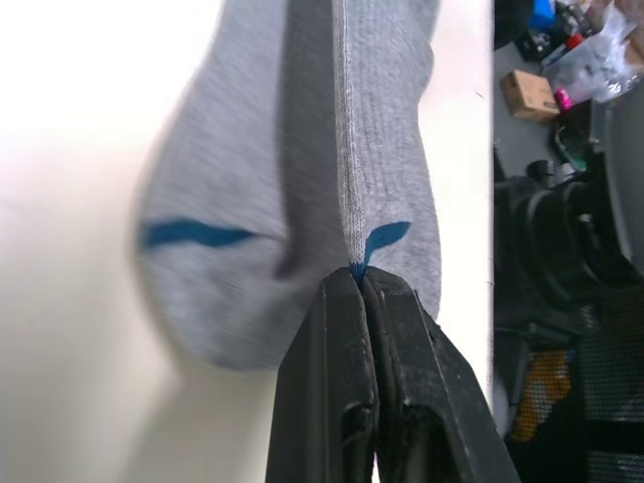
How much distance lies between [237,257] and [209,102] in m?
0.056

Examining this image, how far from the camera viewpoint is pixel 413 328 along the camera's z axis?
67 millimetres

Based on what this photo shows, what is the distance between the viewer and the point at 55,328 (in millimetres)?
96

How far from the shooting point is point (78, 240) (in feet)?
0.342

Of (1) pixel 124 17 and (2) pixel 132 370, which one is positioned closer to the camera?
(2) pixel 132 370

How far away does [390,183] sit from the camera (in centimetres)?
11.7

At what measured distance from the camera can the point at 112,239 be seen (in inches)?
4.20

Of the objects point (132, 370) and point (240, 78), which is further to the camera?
point (240, 78)

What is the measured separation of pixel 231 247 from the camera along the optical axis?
0.111 m

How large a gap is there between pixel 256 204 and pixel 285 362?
62 mm

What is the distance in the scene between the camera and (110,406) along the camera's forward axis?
95 mm

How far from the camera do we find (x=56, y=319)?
97 mm

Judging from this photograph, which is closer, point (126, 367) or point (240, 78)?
point (126, 367)

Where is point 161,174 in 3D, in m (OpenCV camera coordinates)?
(-0.048, -0.019, 0.117)

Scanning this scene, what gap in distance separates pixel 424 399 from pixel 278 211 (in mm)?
78

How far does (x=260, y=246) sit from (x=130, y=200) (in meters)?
0.039

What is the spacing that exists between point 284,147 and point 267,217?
27mm

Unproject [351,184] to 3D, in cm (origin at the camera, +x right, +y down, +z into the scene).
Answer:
(0.8, -1.4, 10.3)

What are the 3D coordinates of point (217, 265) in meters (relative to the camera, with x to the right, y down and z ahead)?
(-0.028, 0.007, 0.108)

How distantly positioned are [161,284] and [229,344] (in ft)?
0.082

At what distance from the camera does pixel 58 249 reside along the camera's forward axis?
102 millimetres
